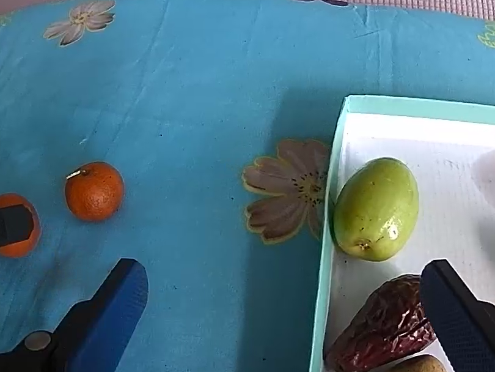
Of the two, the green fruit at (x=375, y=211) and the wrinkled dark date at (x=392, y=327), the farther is the green fruit.
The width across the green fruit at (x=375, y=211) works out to 38 mm.
